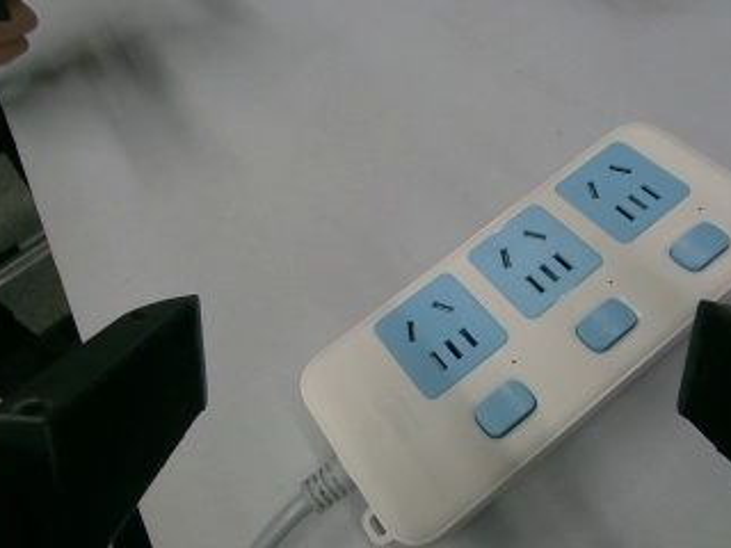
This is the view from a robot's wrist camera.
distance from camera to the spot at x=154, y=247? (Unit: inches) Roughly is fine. 10 inches
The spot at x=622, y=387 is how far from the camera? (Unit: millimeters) 152 millimeters
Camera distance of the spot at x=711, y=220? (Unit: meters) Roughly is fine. 0.16 meters
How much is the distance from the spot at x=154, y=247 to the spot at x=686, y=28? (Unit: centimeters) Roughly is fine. 29 centimeters
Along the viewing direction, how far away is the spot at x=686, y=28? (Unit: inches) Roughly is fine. 9 inches
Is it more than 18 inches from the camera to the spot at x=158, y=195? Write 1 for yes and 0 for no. 0
